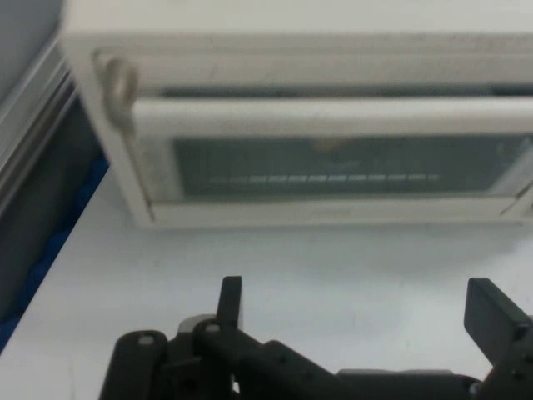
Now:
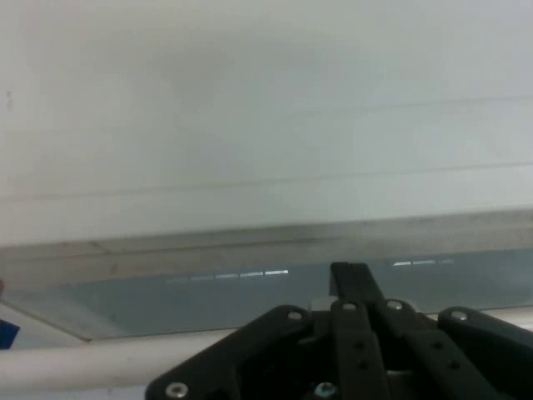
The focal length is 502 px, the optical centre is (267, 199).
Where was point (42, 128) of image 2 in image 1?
out of view
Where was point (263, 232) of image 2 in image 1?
[320, 42]
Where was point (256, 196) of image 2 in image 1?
[316, 19]
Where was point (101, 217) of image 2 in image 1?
[215, 25]
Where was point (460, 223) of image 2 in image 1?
[449, 46]
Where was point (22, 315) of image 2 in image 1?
[124, 141]
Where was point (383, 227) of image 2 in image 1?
[399, 45]
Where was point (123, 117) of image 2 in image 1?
out of view
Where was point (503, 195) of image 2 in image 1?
[477, 26]
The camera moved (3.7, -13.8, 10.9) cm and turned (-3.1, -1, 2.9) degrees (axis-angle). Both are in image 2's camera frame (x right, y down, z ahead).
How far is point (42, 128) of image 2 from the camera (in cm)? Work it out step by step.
Match in image 1: out of view, so can't triangulate
Estimated depth ≈ 23.8 cm
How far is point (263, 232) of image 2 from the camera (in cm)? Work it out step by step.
Match in image 1: (320, 42)
Lens distortion: small
With the camera's turn undone = (320, 42) rotated by (3.1, 1, -2.9) degrees = (321, 9)
Parallax in y = 9 − 232 = -223 px
Pixels from centre = 9 − 199 = -190 px
Depth = (focal length × move down − pixels from centre × move ahead) ÷ parallax = (502 × (-13.8) − (-190) × 10.9) ÷ (-223) = (-6927.6 − (-2071)) ÷ (-223) = -4856.6 ÷ (-223) = 21.8 cm
